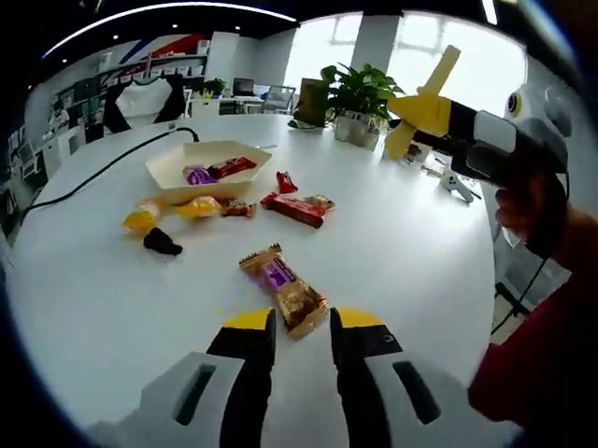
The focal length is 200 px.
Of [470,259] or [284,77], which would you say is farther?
[284,77]

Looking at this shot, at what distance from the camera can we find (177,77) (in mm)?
649

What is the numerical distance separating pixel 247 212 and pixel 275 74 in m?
4.545

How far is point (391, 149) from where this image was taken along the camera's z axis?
0.422 feet

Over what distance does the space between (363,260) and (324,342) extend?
104 millimetres

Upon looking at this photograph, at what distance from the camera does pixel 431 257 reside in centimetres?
23.1

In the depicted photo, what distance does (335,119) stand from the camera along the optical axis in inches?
28.55

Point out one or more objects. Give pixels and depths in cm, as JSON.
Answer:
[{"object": "gold-and-purple wrapped bar", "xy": [283, 287], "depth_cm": 14.0}, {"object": "red bar", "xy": [294, 210], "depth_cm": 24.0}, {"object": "cream hexagonal container", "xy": [210, 168], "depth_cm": 27.8}]

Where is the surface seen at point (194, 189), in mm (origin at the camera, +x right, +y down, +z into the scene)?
(-131, -38, 206)

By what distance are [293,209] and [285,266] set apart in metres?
0.101

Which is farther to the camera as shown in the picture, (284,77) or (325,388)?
(284,77)

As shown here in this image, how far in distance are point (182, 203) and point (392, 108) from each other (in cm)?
24.8

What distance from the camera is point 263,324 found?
8.9 centimetres

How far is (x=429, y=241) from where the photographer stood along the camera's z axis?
263mm

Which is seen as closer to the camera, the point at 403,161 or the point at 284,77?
the point at 403,161

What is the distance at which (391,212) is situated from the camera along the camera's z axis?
311 mm

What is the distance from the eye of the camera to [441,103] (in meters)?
0.087

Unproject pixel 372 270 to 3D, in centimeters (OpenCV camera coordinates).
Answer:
(7.1, 5.2, 19.6)
